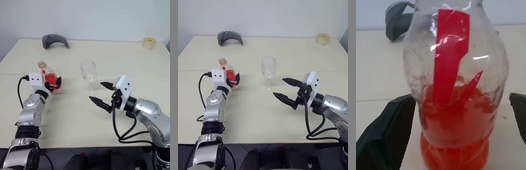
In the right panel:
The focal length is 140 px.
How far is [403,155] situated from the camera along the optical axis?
7.0 centimetres

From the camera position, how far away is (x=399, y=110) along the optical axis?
70 millimetres

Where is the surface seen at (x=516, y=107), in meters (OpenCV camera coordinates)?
(0.050, 0.015, 0.088)

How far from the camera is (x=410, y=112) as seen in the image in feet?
0.282

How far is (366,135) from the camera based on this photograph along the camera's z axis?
0.063 metres

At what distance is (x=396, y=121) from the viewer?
0.221 ft

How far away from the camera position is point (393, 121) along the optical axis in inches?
2.61

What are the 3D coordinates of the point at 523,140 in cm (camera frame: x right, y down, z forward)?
(5.1, 3.4, 8.1)

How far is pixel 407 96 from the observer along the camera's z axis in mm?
81

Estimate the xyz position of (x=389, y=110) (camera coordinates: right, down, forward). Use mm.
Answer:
(-26, 13, 71)

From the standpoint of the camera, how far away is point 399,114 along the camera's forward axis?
7.1 cm

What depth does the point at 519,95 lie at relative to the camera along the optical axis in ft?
0.285
